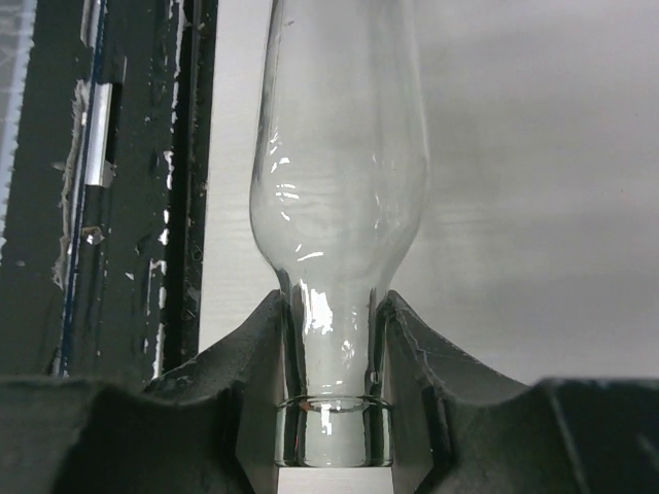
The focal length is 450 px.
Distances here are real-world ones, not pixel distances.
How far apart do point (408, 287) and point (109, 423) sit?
18.2cm

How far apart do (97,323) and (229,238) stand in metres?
0.089

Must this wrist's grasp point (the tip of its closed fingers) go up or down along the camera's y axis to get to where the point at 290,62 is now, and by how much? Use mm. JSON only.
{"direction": "up", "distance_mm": 74}

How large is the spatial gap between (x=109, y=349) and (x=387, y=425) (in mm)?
187

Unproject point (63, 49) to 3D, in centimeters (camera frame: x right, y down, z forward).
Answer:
(-17.8, -13.2, 30.0)

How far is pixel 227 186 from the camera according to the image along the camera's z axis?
250mm

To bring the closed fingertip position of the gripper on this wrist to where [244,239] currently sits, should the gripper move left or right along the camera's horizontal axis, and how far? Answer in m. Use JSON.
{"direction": "left", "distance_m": 0.048}

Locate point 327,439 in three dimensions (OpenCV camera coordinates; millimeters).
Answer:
(0, 46, 107)

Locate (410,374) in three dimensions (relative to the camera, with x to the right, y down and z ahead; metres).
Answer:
(0.016, 0.025, 0.087)

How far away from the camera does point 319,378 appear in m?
0.113

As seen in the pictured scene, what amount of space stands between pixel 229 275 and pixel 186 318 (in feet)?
0.113

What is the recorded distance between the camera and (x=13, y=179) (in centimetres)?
28.5

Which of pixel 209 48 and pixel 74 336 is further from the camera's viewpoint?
pixel 209 48

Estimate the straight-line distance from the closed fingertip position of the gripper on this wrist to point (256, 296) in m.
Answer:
0.091

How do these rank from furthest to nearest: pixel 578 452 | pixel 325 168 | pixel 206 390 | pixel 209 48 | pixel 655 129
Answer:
pixel 209 48
pixel 655 129
pixel 325 168
pixel 206 390
pixel 578 452

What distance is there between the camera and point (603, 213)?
0.647 ft

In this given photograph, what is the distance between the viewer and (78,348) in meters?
0.248

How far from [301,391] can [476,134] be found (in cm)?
16.3

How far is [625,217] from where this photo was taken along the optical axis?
195 mm

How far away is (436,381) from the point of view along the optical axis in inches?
2.90

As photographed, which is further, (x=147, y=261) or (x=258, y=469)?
(x=147, y=261)

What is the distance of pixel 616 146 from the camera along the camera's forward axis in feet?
0.664

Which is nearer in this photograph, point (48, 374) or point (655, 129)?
point (655, 129)

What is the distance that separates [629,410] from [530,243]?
185mm

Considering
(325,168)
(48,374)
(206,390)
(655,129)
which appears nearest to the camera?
(206,390)

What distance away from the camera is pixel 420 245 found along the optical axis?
0.706ft

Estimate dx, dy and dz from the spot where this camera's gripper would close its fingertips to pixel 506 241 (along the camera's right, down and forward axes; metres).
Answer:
(0.080, -0.020, 0.056)
